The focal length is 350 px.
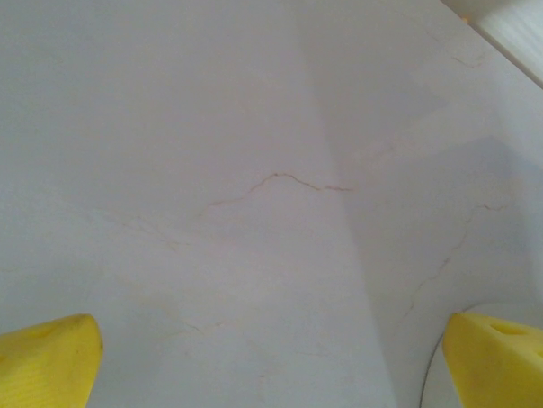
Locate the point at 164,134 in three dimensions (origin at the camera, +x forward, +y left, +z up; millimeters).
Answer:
(211, 65, 42)

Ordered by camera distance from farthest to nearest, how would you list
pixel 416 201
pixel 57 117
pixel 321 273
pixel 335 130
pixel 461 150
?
pixel 461 150
pixel 416 201
pixel 335 130
pixel 321 273
pixel 57 117

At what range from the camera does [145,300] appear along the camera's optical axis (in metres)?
0.19

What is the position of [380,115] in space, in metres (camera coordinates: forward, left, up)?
(0.315, -0.097, 0.079)

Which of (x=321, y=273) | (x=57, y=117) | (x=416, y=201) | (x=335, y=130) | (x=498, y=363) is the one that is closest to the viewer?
(x=498, y=363)

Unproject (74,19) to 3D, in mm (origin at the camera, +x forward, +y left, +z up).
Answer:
(198, 113, 106)

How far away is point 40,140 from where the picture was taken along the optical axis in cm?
17.8

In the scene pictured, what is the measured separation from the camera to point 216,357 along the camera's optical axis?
0.659ft

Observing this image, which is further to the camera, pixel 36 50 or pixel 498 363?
pixel 36 50

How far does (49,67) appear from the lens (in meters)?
0.19

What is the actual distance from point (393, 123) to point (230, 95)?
161 millimetres

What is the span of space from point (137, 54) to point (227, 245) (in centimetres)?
12.9

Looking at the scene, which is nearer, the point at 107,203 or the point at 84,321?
the point at 84,321

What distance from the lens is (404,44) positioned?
1.169ft

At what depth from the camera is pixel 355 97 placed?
0.30 metres

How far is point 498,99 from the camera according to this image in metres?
0.43

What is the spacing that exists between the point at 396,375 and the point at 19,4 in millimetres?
339

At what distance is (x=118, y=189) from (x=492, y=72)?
1.522 feet

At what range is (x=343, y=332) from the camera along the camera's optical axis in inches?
9.81

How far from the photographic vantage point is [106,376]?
17.2 centimetres

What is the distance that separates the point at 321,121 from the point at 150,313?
0.18m

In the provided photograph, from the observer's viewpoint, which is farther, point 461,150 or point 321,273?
point 461,150
